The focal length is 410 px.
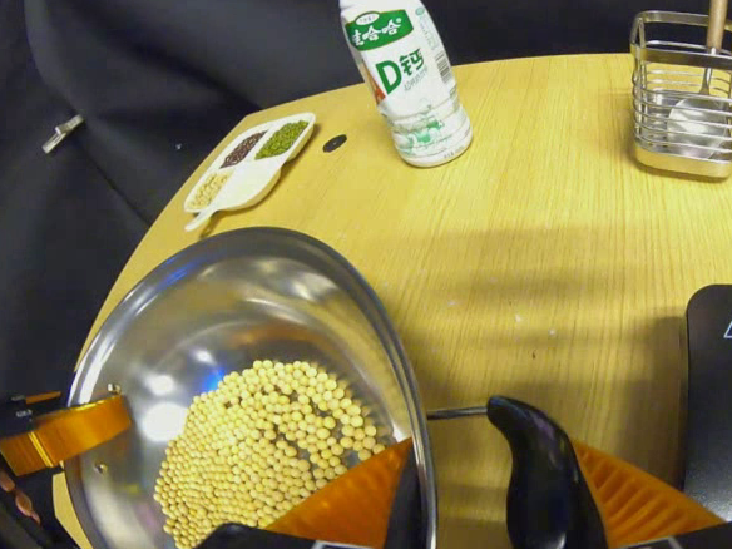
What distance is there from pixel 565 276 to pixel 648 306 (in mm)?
51

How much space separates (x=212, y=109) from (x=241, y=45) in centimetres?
16.6

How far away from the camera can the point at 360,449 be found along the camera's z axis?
18.4 centimetres

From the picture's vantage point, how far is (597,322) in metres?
0.18

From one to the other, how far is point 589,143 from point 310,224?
240 mm

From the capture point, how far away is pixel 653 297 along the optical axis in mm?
167

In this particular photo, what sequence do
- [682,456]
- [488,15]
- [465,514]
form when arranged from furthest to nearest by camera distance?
[488,15], [465,514], [682,456]

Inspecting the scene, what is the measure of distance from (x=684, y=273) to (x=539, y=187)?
0.404 feet

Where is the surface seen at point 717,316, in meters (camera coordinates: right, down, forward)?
(0.125, 0.019, 0.105)

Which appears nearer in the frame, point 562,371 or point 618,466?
point 618,466

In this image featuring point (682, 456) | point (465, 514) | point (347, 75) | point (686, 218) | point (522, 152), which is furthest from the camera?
point (347, 75)

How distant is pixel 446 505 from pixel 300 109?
0.58 m

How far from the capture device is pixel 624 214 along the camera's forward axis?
20.6 centimetres

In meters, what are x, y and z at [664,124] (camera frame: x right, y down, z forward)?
(0.176, -0.109, 0.183)

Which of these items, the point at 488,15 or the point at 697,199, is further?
the point at 488,15

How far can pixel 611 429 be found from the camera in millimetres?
142

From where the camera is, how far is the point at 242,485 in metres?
0.20

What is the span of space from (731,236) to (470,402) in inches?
7.33

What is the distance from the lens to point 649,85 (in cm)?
20.5

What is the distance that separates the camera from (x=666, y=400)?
5.32 inches

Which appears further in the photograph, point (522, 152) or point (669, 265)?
point (522, 152)

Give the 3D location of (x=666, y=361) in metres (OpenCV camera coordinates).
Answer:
(0.136, 0.049, 0.145)

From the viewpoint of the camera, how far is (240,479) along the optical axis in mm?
207
